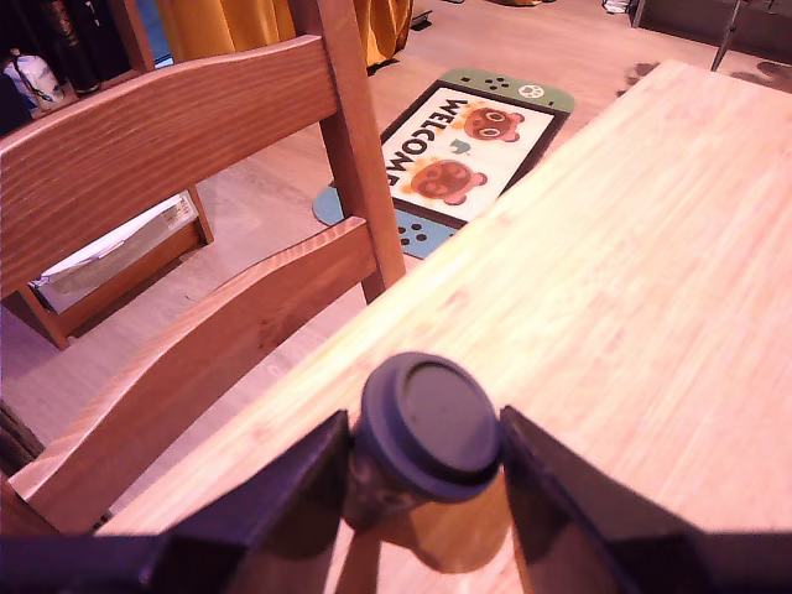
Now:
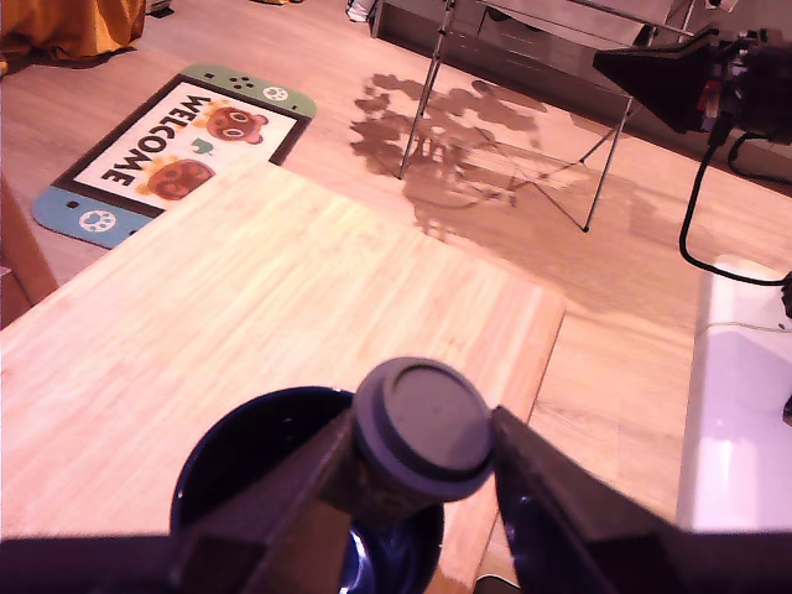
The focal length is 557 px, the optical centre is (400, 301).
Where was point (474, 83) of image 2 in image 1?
[760, 65]
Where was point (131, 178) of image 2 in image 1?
[396, 179]
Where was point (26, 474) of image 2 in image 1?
hidden
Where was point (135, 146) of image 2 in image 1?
[399, 149]
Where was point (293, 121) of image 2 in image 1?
[551, 117]
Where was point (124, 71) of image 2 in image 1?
[388, 81]
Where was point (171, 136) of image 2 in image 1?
[431, 138]
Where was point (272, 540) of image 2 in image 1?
on the gripper
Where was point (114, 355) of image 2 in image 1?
[594, 287]
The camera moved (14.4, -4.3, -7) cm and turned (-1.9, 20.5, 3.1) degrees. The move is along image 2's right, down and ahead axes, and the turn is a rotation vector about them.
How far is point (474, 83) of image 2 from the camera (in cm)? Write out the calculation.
Match in image 1: (760, 65)
Lens distortion: small
Corrected for the turn = (760, 65) rotated by (1.9, -20.5, -3.1) degrees = (514, 65)
Parallax in x = 514 - 474 = 40 px
Pixels from centre = 514 - 400 = 114 px
Depth = (focal length * move right - pixels from centre * move ahead) / parallax = (557 * 14.4 - 114 * (-7)) / 40 = (8020.8 - (-798)) / 40 = 8818.8 / 40 = 220.5 cm
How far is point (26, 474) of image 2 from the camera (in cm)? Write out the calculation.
Match in image 1: hidden, so can't triangulate
Estimated depth: about 24.6 cm
